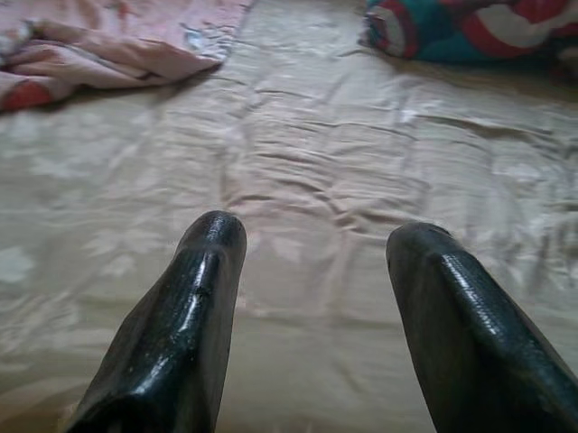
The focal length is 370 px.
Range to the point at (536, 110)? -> 30.9 inches.
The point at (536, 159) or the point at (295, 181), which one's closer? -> The point at (295, 181).
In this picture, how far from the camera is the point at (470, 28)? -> 32.2 inches.
